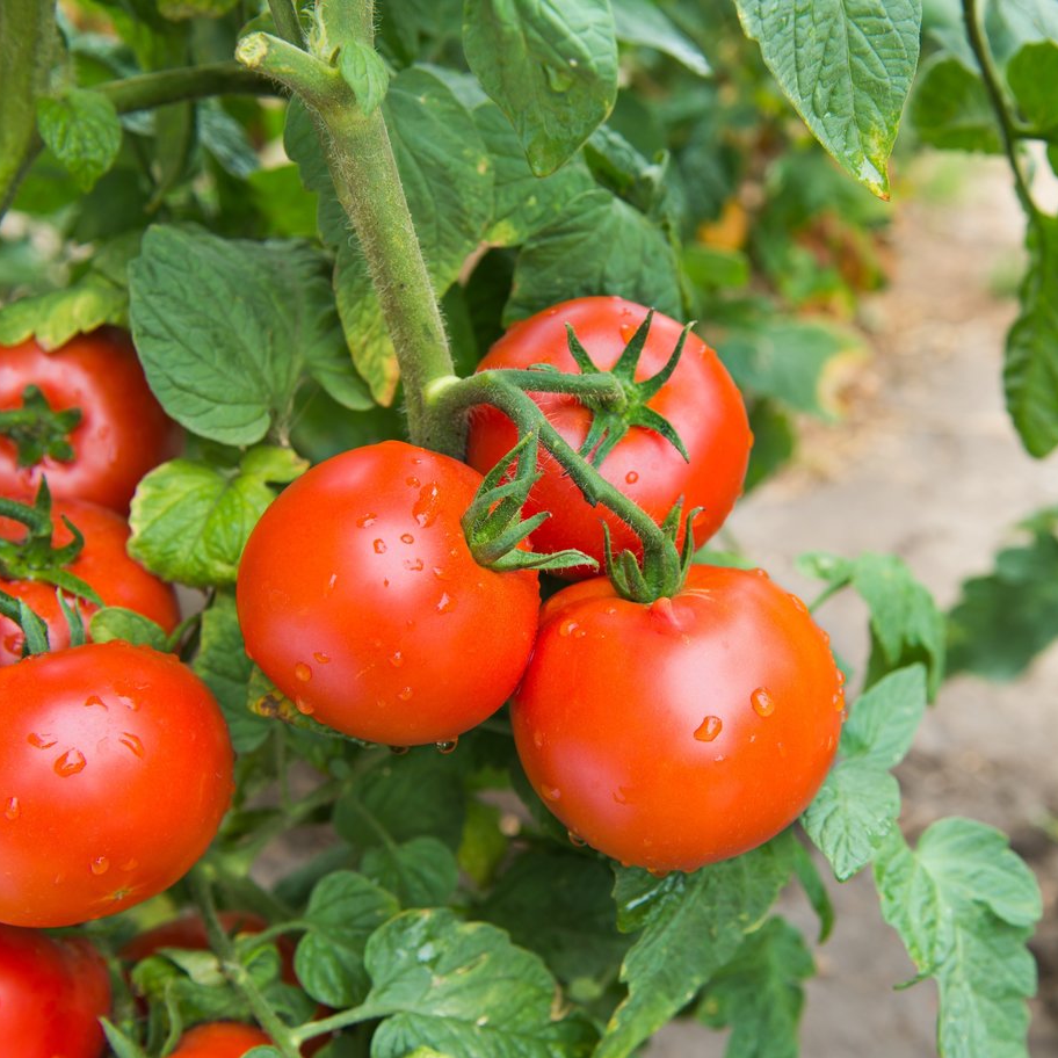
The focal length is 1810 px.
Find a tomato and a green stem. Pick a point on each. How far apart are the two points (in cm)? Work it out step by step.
Tomato: at (66, 783), depth ≈ 33.7 cm
Green stem: at (370, 204), depth ≈ 34.3 cm
Gap in the image plane ≈ 12.2 cm
Depth gap = 34.3 − 33.7 = 0.6 cm
Total distance = √(gap in the image plane² + depth gap²) = √(12.2² + 0.6²) = 12.2 cm
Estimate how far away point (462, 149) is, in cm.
37.7
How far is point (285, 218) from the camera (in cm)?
48.3
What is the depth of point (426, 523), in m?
0.334
